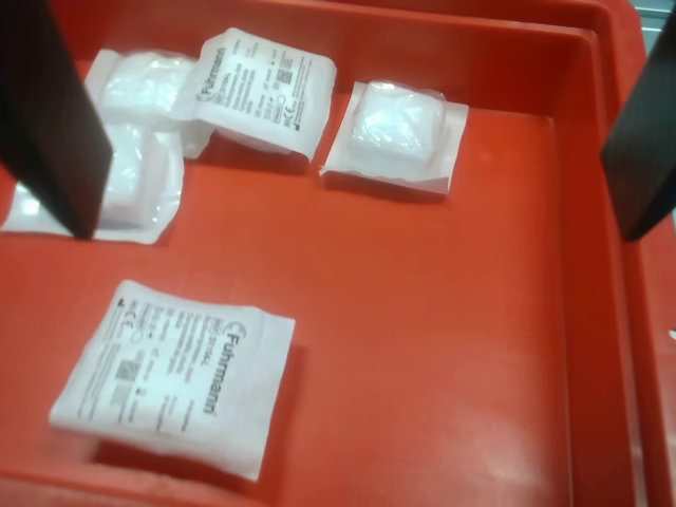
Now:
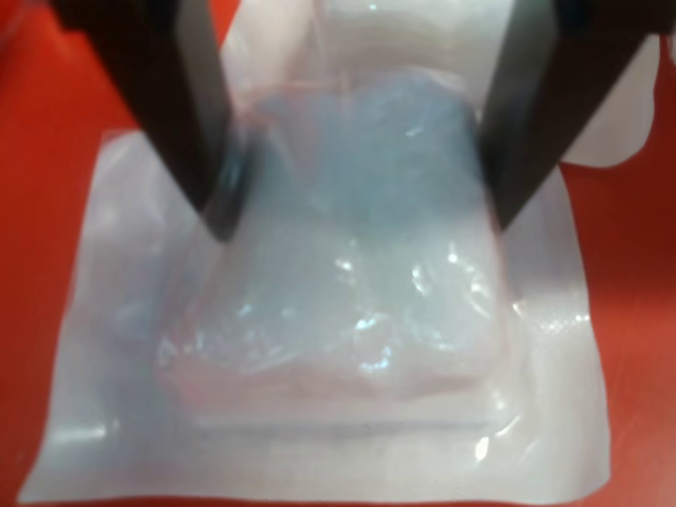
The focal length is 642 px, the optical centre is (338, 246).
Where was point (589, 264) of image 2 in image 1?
[185, 187]
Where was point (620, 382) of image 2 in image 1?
[186, 217]
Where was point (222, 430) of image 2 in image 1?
[64, 231]
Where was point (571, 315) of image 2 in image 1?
[175, 200]
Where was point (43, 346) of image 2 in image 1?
out of view
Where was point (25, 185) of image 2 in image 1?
out of view
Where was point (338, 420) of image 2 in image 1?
[100, 226]
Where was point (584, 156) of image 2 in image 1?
[188, 156]
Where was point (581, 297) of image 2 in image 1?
[178, 195]
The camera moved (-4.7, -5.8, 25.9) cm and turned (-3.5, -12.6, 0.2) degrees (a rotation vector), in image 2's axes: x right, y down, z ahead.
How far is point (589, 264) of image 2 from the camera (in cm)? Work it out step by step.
Same point in image 1: (185, 187)
Lens distortion: small
Without the rotation = (185, 187) rotated by (3.5, 12.6, -0.2) degrees = (328, 149)
Shift in x = 328 - 589 = -261 px
Pixels from centre = 328 - 338 = -10 px
Depth = (focal length * move right - pixels from centre * move ahead) / shift = (642 * (-4.7) - (-10) * 25.9) / (-261) = (-3017.4 - (-259)) / (-261) = -2758.4 / (-261) = 10.6 cm
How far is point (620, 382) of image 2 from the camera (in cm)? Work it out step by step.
Same point in image 1: (186, 217)
Lens distortion: small
Without the rotation = (186, 217) rotated by (3.5, 12.6, -0.2) degrees = (329, 179)
Shift in x = 329 - 620 = -291 px
Pixels from centre = 329 - 338 = -9 px
Depth = (focal length * move right - pixels from centre * move ahead) / shift = (642 * (-4.7) - (-9) * 25.9) / (-291) = (-3017.4 - (-233.1)) / (-291) = -2784.3 / (-291) = 9.6 cm
